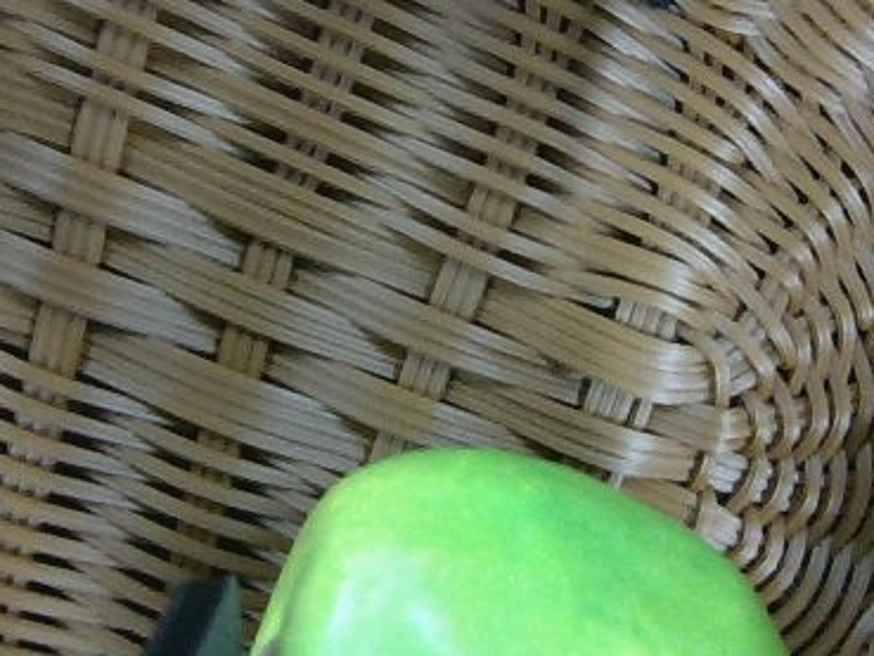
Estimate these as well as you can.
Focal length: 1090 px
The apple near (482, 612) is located 2 cm from the end effector's fingertips.
